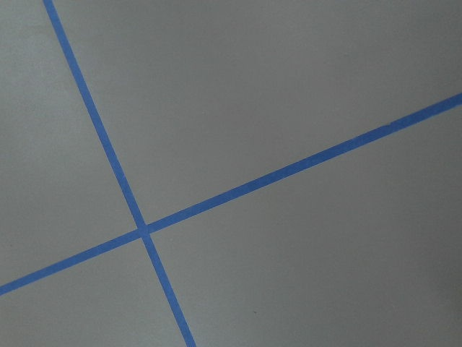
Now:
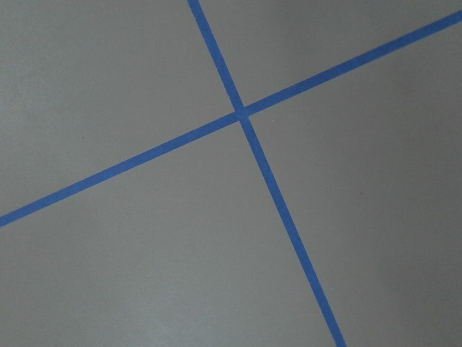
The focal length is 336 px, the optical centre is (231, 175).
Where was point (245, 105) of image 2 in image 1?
[147, 223]
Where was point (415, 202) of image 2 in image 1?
[308, 325]
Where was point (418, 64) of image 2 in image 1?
[307, 191]
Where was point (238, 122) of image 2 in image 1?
[140, 239]
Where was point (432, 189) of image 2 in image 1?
[324, 312]
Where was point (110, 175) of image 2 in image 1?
[32, 279]
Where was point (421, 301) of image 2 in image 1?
out of view
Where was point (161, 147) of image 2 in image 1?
[74, 258]
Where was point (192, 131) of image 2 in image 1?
[100, 244]
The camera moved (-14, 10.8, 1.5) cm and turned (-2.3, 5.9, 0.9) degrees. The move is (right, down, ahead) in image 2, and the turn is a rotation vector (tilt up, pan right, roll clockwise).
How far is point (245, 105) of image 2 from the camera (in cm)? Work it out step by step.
Match in image 1: (147, 223)
Lens distortion: small
Without the rotation = (147, 223) rotated by (2.3, -5.9, -0.9) degrees = (110, 212)
Shift in x = 110 - 245 = -135 px
Pixels from centre = 110 - 231 = -121 px
Depth = (focal length × move right - pixels from centre × move ahead) / shift = (336 × (-14) - (-121) × 1.5) / (-135) = (-4704 - (-181.5)) / (-135) = -4522.5 / (-135) = 33.5 cm
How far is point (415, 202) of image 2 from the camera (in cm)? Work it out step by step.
Match in image 1: (308, 325)
Lens distortion: small
Without the rotation = (308, 325) rotated by (2.3, -5.9, -0.9) degrees = (273, 306)
Shift in x = 273 - 415 = -142 px
Pixels from centre = 273 - 231 = 42 px
Depth = (focal length × move right - pixels from centre × move ahead) / shift = (336 × (-14) - 42 × 1.5) / (-142) = (-4704 - 63) / (-142) = -4767 / (-142) = 33.6 cm
